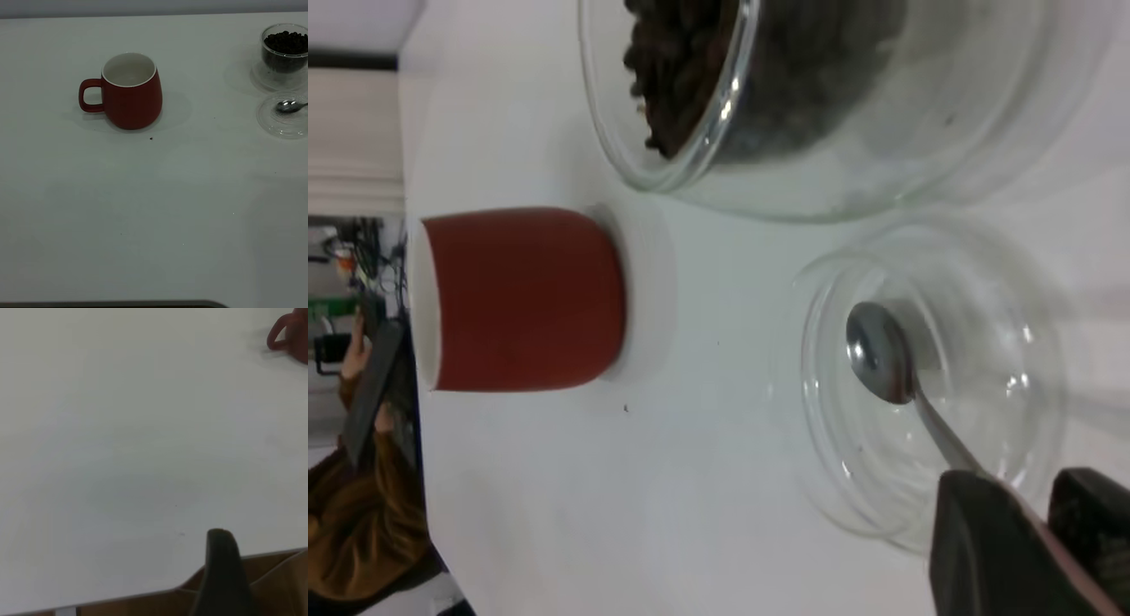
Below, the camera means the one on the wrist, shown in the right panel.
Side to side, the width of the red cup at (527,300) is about 11.0 cm.
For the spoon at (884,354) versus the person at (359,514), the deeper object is the person.
